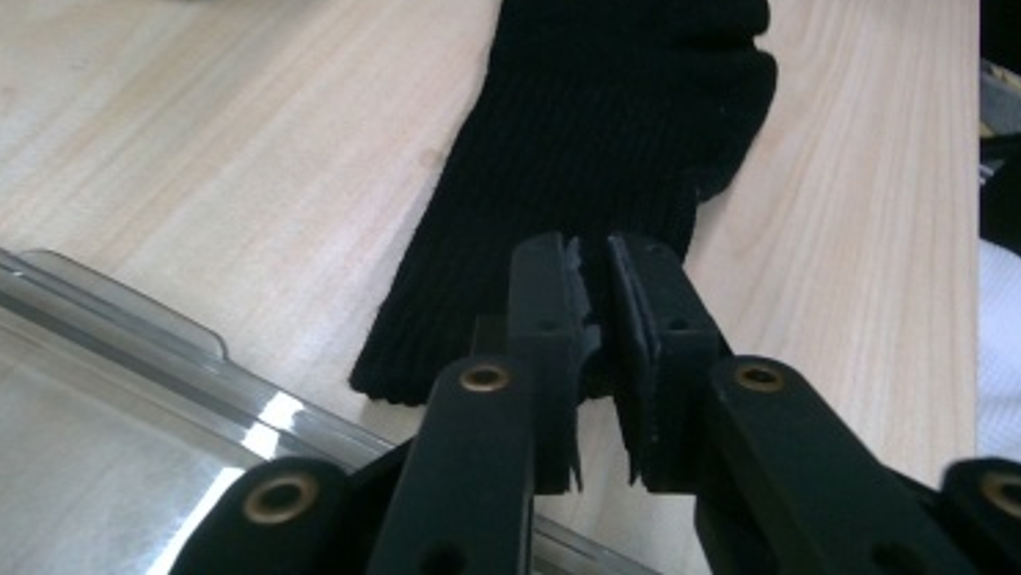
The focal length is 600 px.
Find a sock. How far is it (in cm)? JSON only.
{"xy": [617, 114], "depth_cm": 16.6}
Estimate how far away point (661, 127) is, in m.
0.167
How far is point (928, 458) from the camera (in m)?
0.140
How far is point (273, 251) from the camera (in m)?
0.128
